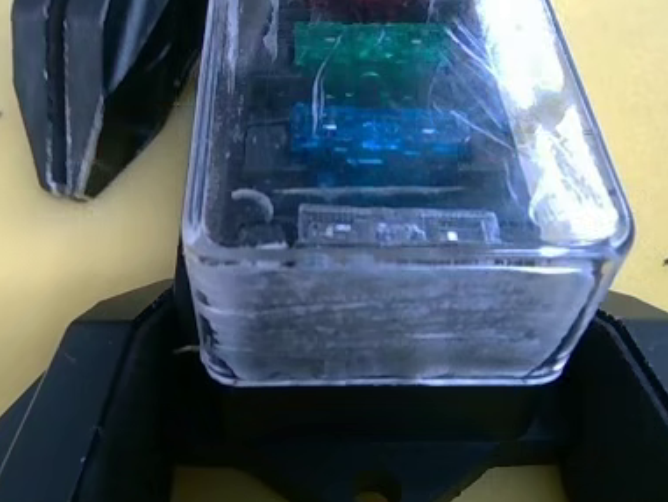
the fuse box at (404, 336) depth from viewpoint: 2.8 inches
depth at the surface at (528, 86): 3.2 inches
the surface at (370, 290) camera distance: 2.6 inches
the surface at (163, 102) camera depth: 4.7 inches
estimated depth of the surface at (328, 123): 3.0 inches
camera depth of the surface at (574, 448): 3.2 inches
